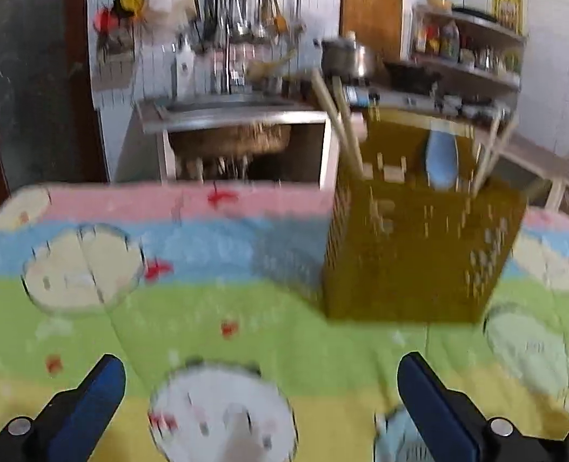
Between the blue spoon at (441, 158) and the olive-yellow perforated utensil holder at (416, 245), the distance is 3.6 inches.
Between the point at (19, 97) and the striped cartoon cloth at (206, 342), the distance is 59.9 inches.
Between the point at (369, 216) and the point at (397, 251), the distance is 1.5 inches.
